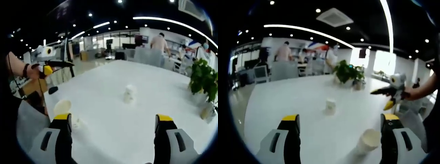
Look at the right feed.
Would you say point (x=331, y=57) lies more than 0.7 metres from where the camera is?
yes
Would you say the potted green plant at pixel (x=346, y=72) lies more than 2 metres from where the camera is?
no
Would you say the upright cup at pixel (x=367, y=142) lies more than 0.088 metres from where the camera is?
yes
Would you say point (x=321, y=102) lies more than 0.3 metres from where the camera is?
yes
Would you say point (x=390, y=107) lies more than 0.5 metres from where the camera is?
no
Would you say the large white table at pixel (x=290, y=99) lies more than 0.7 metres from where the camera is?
no
